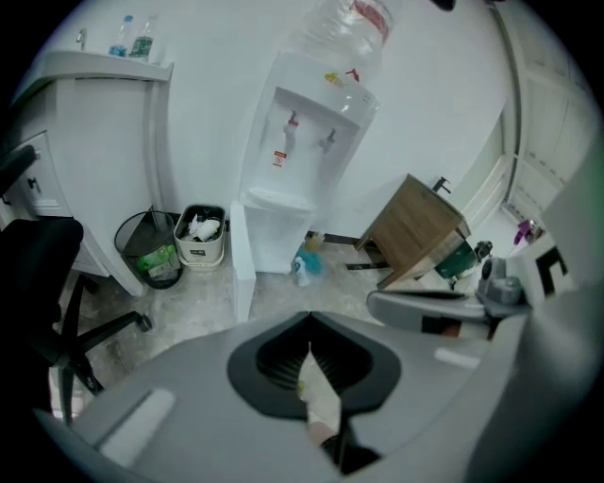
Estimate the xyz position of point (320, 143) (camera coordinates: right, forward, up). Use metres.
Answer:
(0.047, 0.353, 0.277)

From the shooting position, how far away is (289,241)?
0.61 metres

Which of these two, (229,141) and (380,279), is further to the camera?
(380,279)

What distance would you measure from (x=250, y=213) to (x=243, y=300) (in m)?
0.27

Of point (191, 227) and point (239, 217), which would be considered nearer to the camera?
point (239, 217)

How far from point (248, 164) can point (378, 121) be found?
2.129 ft

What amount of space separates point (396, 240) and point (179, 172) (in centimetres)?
128.0

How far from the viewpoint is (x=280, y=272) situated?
728 mm

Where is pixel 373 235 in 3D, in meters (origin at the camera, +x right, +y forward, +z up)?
(0.539, 1.041, 0.051)

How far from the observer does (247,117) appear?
42.2 centimetres

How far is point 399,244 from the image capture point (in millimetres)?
842

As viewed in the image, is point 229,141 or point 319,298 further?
point 319,298

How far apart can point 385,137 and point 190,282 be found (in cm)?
118.8

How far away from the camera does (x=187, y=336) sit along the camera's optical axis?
39.8 cm

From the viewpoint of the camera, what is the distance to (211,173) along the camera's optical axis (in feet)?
1.77

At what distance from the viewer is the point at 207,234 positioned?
531 millimetres

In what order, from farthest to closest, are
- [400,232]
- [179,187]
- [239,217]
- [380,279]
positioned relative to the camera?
[380,279] > [400,232] > [179,187] > [239,217]

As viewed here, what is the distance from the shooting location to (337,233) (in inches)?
41.21

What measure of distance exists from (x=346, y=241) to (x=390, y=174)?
595 millimetres

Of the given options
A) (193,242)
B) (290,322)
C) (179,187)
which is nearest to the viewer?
(290,322)

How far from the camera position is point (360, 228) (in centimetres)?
107.3

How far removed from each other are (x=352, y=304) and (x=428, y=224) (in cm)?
66.0

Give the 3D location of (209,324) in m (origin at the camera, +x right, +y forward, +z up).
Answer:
(-0.380, 0.462, -0.334)
